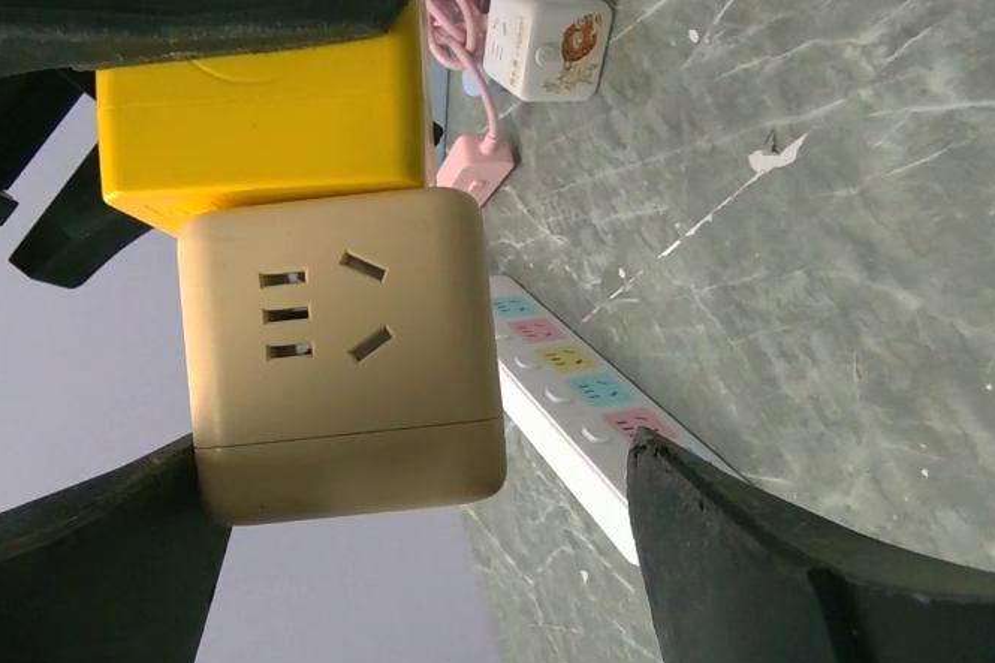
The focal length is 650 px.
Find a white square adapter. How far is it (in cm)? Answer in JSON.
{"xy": [341, 352], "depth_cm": 11.3}
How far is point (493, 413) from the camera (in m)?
0.116
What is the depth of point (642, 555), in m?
0.135
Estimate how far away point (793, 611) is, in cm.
7.5
